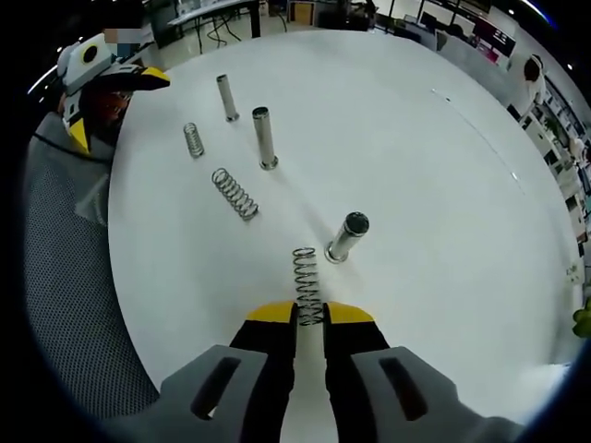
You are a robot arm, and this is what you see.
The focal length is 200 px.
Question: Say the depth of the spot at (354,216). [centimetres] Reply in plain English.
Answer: The range from the camera to the spot at (354,216) is 9.0cm.

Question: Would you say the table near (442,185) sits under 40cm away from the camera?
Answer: yes

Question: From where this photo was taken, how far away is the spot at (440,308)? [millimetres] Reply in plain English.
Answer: Seen from the camera, the spot at (440,308) lies at a depth of 120mm.

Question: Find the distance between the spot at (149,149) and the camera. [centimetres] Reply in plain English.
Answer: Seen from the camera, the spot at (149,149) lies at a depth of 18.5cm.

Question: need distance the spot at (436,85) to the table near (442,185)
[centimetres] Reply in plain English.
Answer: Between the spot at (436,85) and the table near (442,185), the distance is 35.7cm.

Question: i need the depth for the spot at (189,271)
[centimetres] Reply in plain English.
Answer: The spot at (189,271) has a depth from the camera of 12.9cm.

